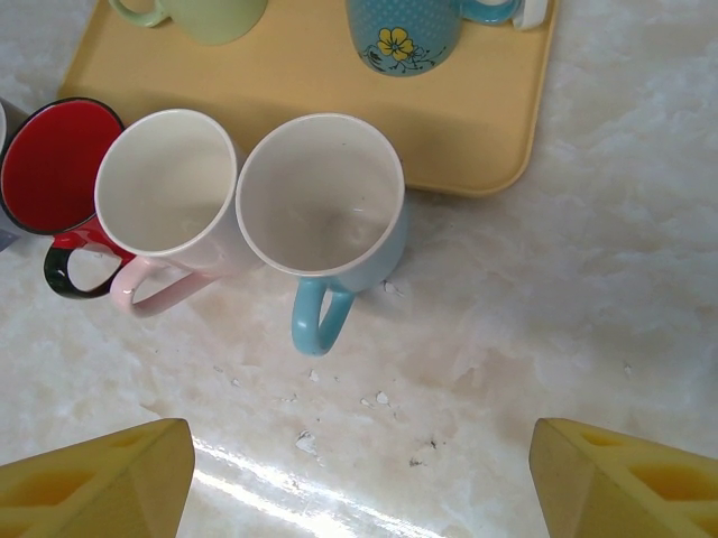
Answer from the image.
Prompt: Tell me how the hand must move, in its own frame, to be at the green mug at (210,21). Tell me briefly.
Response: You'd move 4.7in left, 4.0in up and 13.2in forward.

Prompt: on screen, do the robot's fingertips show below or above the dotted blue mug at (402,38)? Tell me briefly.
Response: The robot's fingertips appear below the dotted blue mug at (402,38) in the image.

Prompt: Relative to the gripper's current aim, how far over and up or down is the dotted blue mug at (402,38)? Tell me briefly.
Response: Roughly 1.1in right and 3.4in up.

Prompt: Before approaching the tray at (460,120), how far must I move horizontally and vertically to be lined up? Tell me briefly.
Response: Slide 2.9in right and 1.4in up.

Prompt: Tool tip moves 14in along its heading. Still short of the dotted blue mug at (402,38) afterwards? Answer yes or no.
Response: No.

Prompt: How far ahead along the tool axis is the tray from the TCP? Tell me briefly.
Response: Close to 10.2in.

